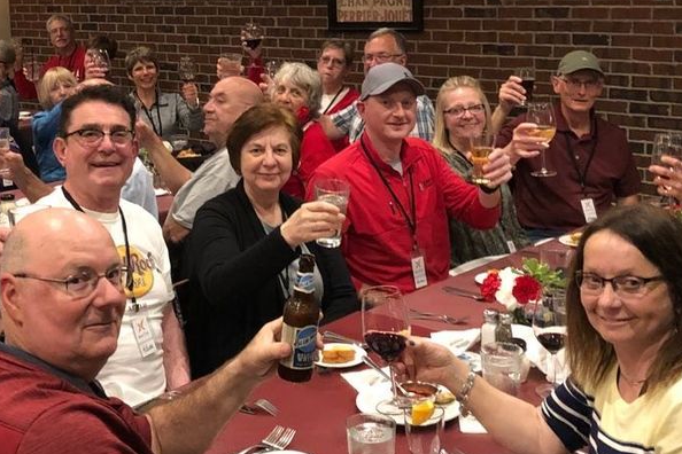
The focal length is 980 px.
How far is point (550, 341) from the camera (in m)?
2.443
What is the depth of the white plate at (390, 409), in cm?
222.5
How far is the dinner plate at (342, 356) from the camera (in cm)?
248.5
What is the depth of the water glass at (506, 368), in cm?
223.8
